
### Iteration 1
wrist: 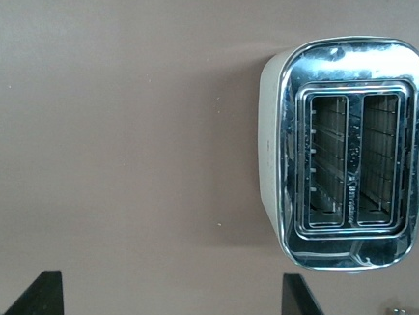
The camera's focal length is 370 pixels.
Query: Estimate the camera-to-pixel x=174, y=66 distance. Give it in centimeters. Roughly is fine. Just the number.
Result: 55
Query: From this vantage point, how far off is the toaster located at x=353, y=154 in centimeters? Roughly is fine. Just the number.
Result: 40

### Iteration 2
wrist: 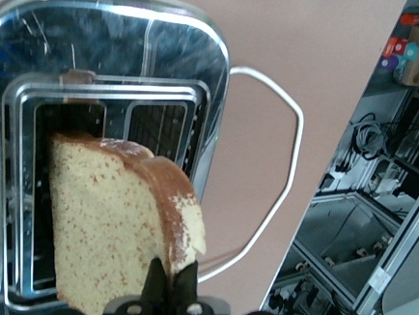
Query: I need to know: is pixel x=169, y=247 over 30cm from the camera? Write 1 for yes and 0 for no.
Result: 0

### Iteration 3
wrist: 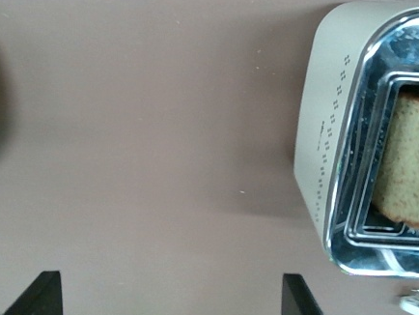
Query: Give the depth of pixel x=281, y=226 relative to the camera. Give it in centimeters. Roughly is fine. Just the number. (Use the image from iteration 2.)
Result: 72
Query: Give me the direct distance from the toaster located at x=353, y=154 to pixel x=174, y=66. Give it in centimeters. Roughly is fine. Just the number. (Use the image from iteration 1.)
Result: 28
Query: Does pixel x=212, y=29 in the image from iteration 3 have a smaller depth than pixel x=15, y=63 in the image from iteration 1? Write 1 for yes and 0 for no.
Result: 1
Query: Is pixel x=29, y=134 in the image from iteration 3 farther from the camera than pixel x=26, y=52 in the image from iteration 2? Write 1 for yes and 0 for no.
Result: 1
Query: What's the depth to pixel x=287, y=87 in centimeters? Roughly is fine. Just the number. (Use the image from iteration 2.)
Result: 54
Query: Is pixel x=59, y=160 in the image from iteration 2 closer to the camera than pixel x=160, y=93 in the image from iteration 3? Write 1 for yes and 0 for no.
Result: 1
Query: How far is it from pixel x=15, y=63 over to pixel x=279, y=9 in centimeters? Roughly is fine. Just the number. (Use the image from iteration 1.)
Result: 40
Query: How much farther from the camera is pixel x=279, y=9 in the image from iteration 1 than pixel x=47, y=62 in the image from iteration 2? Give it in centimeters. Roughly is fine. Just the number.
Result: 35
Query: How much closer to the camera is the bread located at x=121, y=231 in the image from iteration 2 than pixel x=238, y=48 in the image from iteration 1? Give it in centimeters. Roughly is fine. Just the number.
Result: 36
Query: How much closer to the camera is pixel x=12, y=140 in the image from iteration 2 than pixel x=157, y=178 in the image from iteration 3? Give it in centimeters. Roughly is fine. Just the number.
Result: 33
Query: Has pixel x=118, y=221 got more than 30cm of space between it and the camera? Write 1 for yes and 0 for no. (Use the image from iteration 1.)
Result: 1
